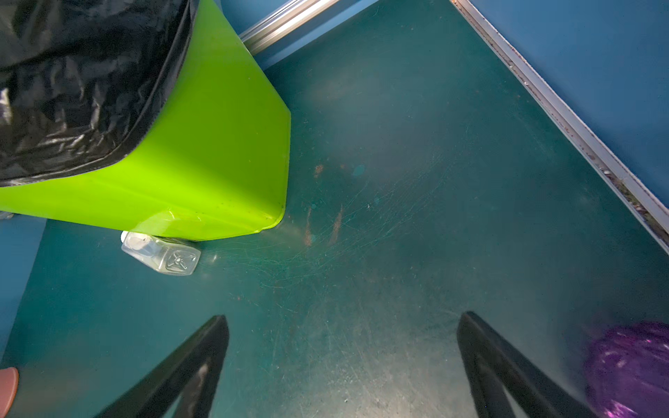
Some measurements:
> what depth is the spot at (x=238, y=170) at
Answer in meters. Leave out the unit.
0.286
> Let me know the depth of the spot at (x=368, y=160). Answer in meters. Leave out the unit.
0.356
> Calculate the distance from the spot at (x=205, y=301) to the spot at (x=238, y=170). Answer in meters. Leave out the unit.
0.227
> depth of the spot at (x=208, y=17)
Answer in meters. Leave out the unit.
0.268
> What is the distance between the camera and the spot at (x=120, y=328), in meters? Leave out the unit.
0.423
